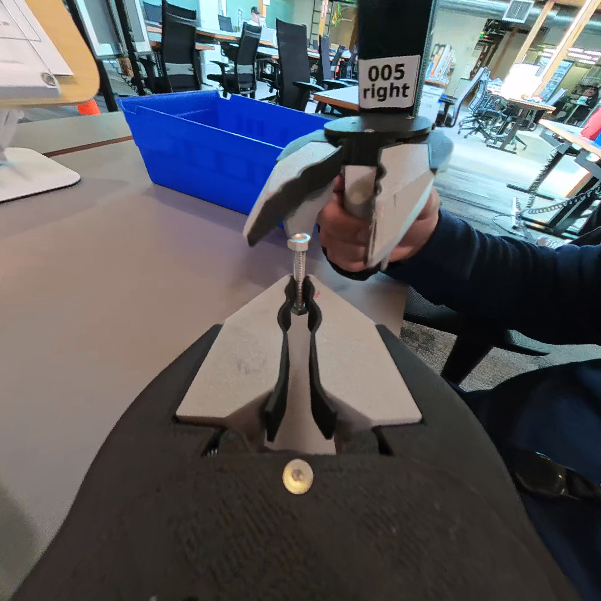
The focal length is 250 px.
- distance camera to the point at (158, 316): 223 millimeters
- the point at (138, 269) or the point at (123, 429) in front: the point at (123, 429)
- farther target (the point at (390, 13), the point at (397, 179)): the point at (390, 13)
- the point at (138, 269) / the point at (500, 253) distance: 396 millimeters
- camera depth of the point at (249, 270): 285 millimeters
